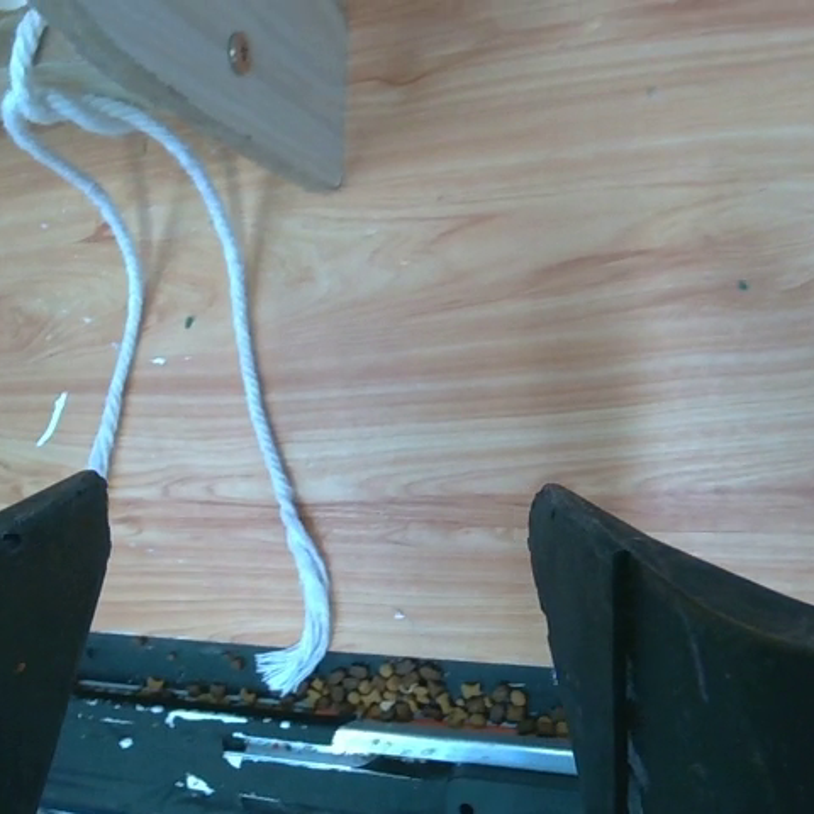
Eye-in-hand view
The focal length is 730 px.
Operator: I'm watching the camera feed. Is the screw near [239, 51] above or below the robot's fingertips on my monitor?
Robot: Above.
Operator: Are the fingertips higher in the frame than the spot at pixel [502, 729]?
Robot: Yes.
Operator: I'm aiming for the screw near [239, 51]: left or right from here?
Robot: Left.
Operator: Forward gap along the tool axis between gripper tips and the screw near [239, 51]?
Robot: About 14.5 cm.
